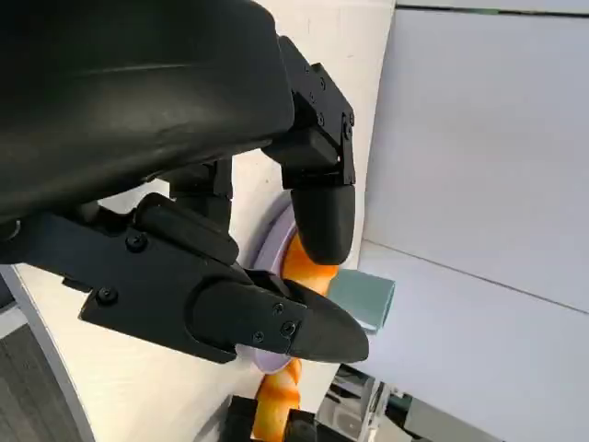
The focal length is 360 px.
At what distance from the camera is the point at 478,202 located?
558 millimetres

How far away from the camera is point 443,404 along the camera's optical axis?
2.485 ft

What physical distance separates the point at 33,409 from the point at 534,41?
1376 mm

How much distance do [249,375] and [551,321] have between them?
0.484 metres

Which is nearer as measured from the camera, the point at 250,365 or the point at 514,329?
the point at 250,365

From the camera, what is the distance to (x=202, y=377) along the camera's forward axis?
0.309 meters

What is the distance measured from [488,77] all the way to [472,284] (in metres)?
0.334

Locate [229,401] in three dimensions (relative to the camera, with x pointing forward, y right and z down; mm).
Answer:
(376, -73, 188)

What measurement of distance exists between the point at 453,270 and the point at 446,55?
13.60 inches

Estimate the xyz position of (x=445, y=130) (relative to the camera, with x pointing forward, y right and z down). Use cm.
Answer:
(54.2, 22.0, -13.9)

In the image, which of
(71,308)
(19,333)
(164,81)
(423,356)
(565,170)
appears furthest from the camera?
(19,333)

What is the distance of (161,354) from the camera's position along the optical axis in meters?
0.249

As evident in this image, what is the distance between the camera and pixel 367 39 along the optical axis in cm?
45.4

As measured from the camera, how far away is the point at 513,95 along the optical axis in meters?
0.478

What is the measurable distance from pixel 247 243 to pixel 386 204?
15.20 inches

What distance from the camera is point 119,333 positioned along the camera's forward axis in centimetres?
20.9

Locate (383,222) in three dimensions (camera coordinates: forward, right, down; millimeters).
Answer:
(663, 153, 0)

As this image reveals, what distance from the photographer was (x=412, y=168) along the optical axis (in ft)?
1.944

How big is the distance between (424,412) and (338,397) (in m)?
1.056

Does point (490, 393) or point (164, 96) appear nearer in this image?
point (164, 96)

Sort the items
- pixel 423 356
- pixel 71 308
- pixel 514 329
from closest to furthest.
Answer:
pixel 71 308
pixel 514 329
pixel 423 356

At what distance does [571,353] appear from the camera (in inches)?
22.47
